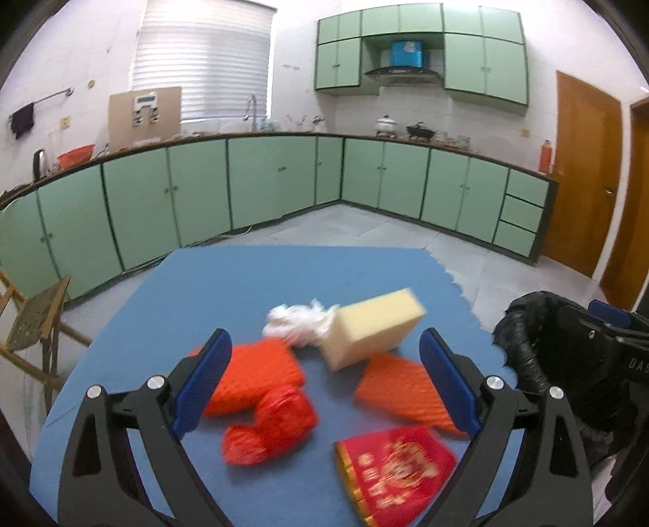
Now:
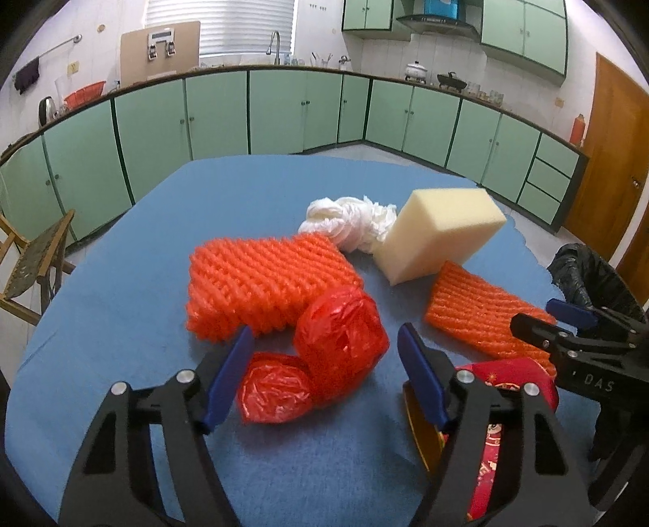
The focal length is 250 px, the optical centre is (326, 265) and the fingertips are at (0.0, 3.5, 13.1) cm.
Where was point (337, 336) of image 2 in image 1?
[274, 418]
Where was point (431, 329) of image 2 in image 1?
[360, 403]
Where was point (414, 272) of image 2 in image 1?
[349, 362]
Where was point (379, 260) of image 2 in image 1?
[323, 353]
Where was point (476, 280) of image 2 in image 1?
[402, 362]
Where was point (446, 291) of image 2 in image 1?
[371, 375]
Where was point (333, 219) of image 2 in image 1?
[286, 326]
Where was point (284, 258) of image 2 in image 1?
[248, 361]
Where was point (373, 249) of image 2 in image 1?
[319, 345]
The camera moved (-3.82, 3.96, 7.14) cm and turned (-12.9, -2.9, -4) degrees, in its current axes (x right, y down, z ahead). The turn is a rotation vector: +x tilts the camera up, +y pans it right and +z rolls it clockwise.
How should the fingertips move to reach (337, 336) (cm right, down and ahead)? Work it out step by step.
Match in image 1: (274, 418)
Lens distortion: too large to triangulate
Depth by eye ≈ 9.9 cm
Right of the camera = (x - centre x) · depth / focal length = (337 - 326) · 9.9 / 250 = 0.4 cm
Down from the camera = (y - centre y) · depth / focal length = (336 - 265) · 9.9 / 250 = 2.8 cm
From the fingertips = (right, down, depth) - fingertips = (0.4, 2.8, 9.9) - (0.0, 3.5, 13.1) = (0.4, -0.7, -3.2) cm
Between the fingers? maybe
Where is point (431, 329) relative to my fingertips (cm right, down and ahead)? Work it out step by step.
Match in image 1: (360, 403)
Lens distortion: too large to triangulate
Depth by eye ≈ 16.6 cm
Right of the camera ≈ 7.6 cm
Down from the camera ≈ 4.7 cm
From the fingertips = (right, down, depth) - fingertips = (7.6, 4.7, 16.6) - (0.0, 3.5, 13.1) = (7.6, 1.2, 3.5) cm
Between the fingers? no
